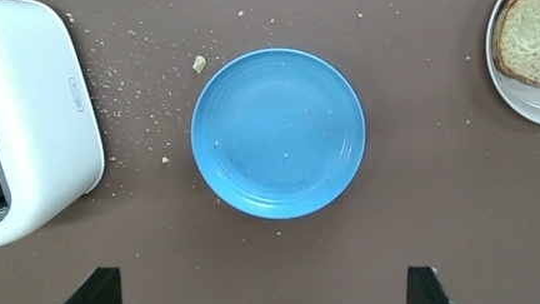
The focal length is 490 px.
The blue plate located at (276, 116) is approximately 0.197 m in width.
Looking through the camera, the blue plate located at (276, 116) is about 0.565 m away.
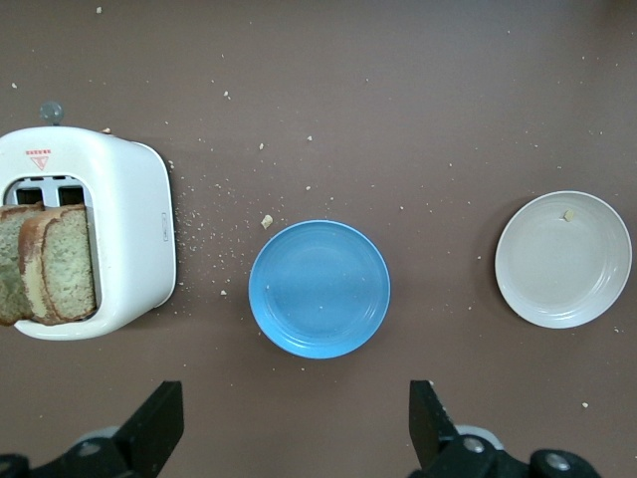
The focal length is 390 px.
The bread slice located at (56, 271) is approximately 0.067 m in width.
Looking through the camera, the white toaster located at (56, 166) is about 0.381 m away.
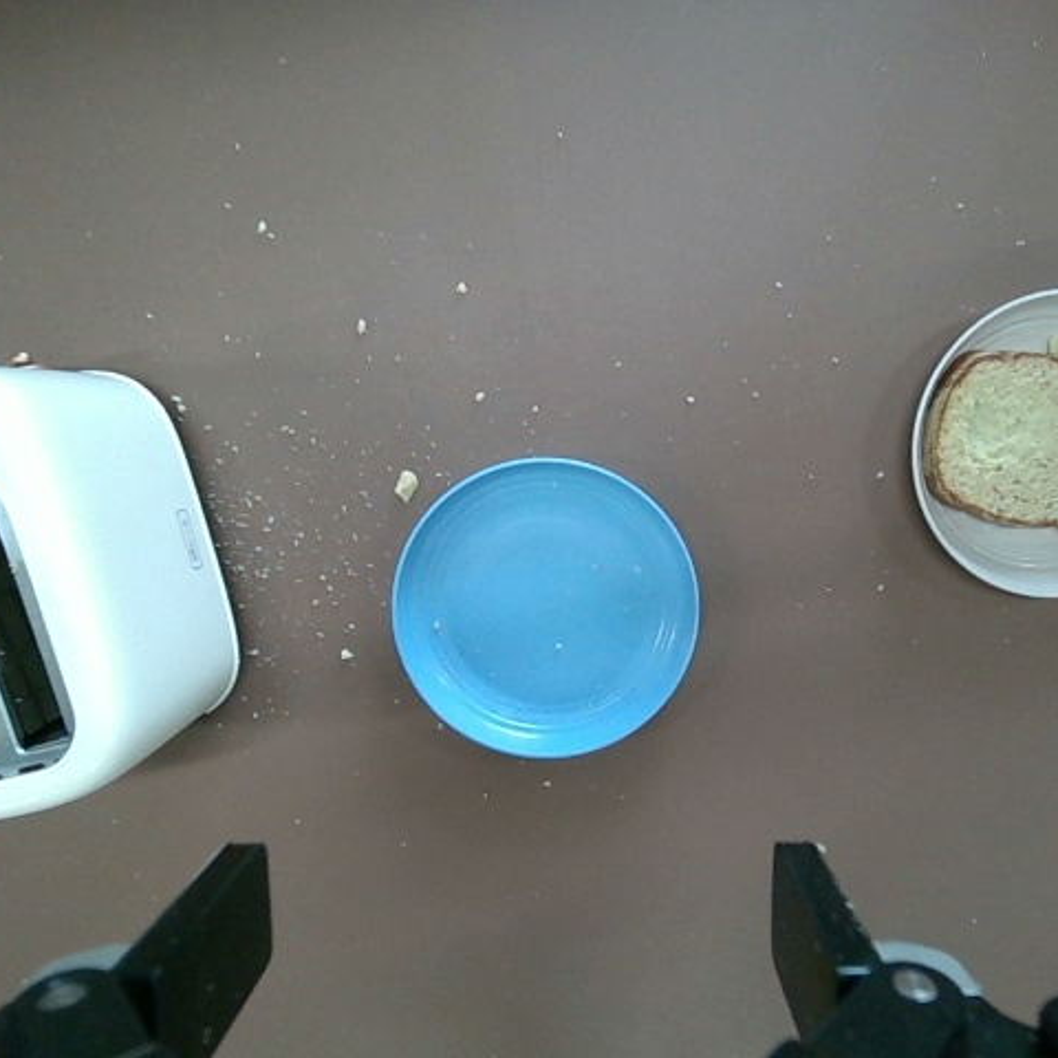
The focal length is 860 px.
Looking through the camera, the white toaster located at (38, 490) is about 0.399 m away.
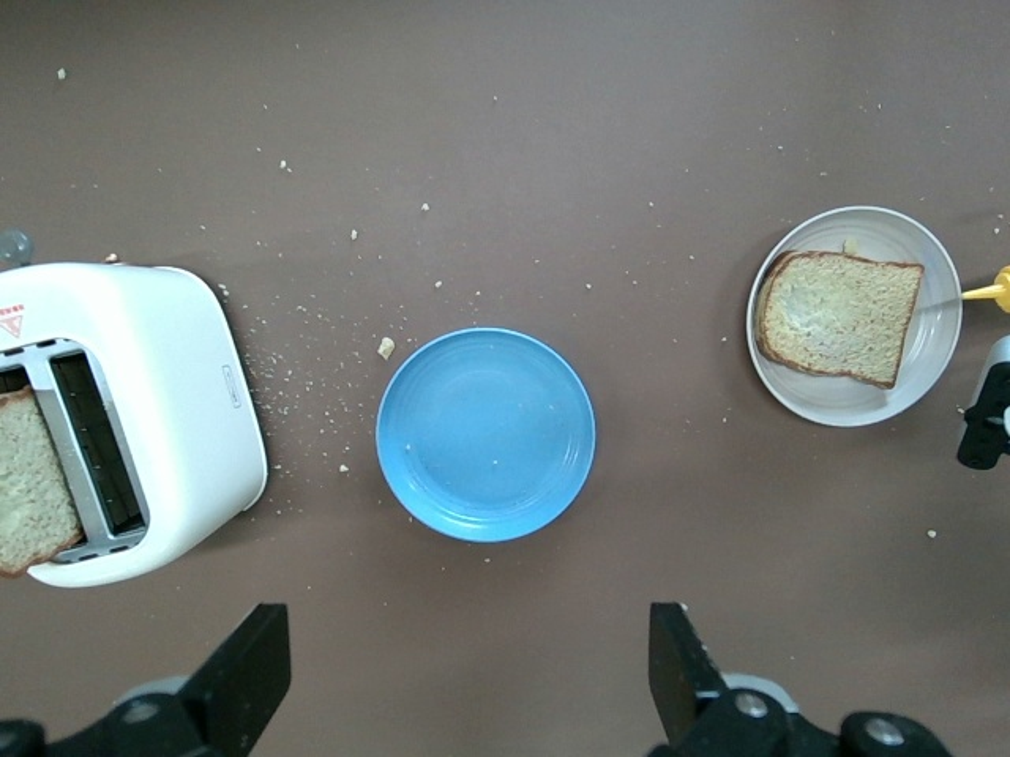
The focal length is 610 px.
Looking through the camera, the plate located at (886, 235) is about 0.548 m away.
